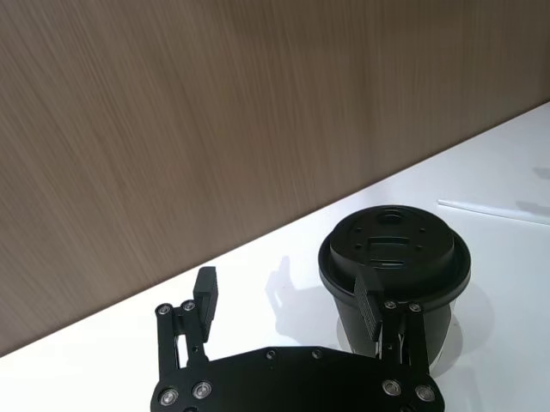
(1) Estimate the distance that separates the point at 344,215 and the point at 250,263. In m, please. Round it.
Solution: 0.13 metres
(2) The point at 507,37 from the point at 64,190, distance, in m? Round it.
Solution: 0.61 metres
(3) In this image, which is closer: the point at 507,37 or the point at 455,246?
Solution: the point at 455,246
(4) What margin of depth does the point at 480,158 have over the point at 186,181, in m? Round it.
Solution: 0.12 metres
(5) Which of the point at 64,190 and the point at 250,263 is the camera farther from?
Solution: the point at 250,263
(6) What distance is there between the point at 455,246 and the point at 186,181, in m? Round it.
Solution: 0.26 metres
